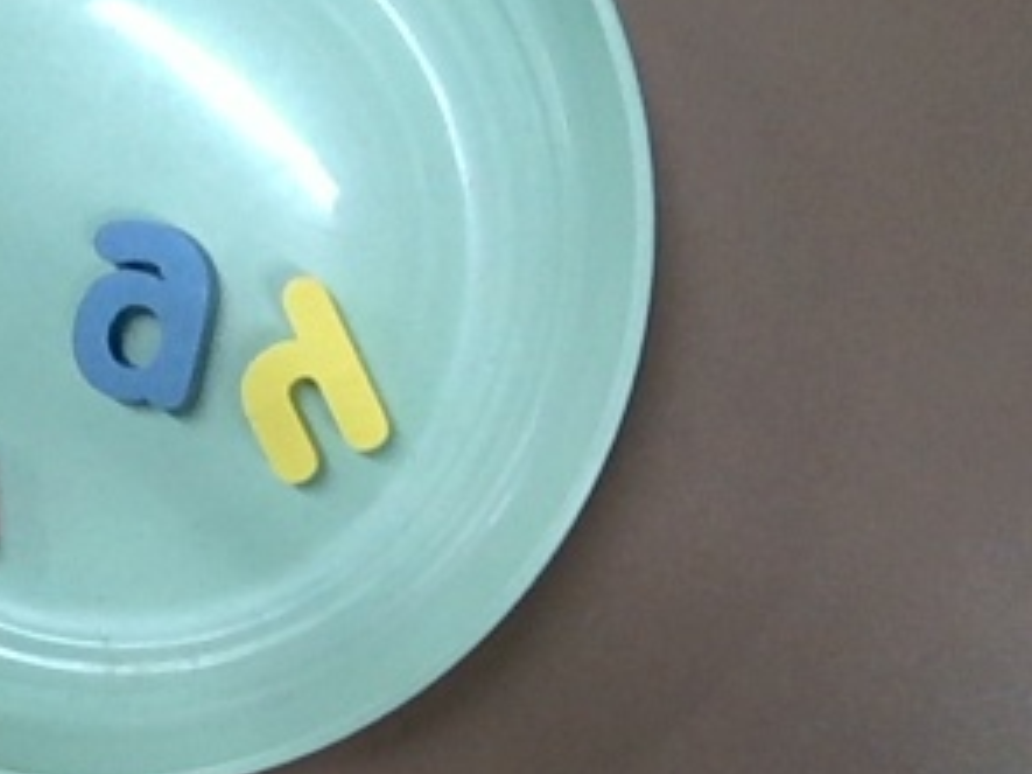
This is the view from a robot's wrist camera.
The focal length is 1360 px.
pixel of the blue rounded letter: <148, 316>
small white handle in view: nope
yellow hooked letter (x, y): <316, 376>
